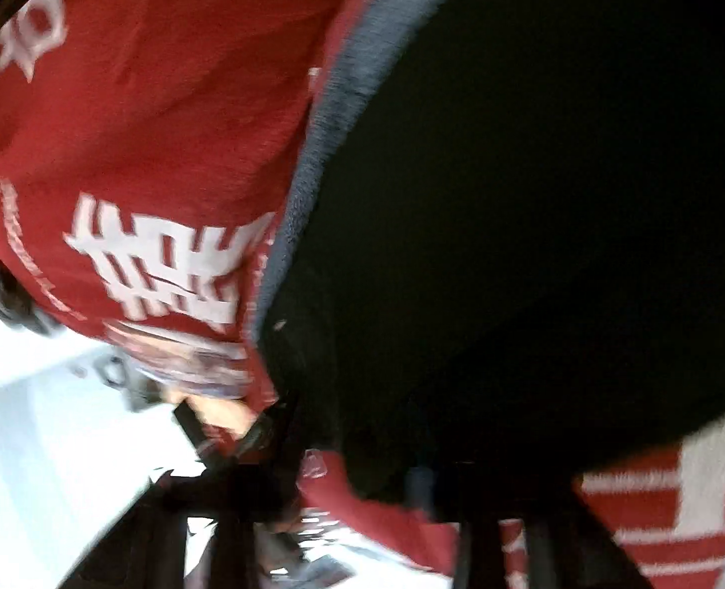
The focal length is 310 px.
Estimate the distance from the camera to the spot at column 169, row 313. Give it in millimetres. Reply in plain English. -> Looks like 513 millimeters.
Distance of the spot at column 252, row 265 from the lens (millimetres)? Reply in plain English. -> It's roughly 432 millimeters from the lens.
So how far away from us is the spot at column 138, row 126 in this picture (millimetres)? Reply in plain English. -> The camera is 188 millimeters from the spot at column 138, row 126.
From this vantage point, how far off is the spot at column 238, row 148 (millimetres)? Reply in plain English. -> It's roughly 240 millimeters from the lens.
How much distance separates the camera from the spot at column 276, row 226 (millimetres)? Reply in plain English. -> 356 millimeters from the camera.
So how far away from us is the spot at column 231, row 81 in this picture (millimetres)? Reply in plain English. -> The camera is 180 millimeters from the spot at column 231, row 81.
